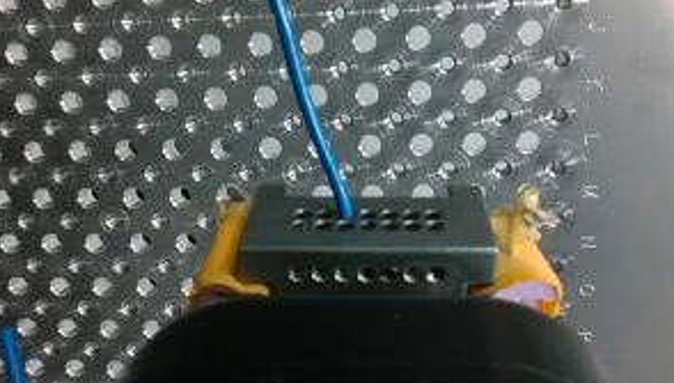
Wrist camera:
Operator: Which is nearest the camera out of the perforated table seen at column 53, row 76 and the black connector seen at column 361, row 232?
(A) the black connector
(B) the perforated table
Robot: (A)
Operator: Which is nearest the camera out of the point at column 388, row 14 and the point at column 28, row 157?
(A) the point at column 388, row 14
(B) the point at column 28, row 157
Robot: (A)
Operator: Which is nearest the camera out of the point at column 122, row 253 and the point at column 643, row 88?
(A) the point at column 643, row 88
(B) the point at column 122, row 253
Robot: (A)
Operator: What's the straight distance from the point at column 122, row 253 over to the perforated table seen at column 53, row 76?
(A) 4.3 in
(B) 3.1 in
(C) 2.2 in
Robot: (B)
